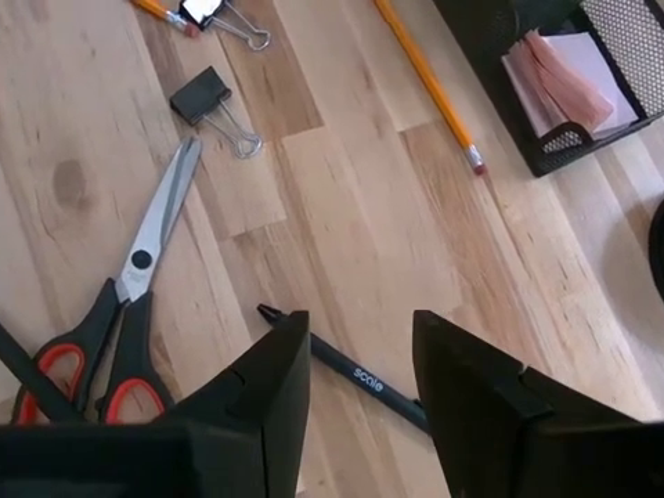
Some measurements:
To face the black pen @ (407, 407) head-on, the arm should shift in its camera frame down.
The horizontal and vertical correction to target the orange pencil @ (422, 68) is 5.4 cm to the right and 6.4 cm up.
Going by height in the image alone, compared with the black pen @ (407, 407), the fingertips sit higher.
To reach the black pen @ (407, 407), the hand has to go right.
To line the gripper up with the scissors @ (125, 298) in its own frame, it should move 11.9 cm to the left and 5.3 cm down.
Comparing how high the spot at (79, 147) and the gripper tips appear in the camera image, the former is higher.
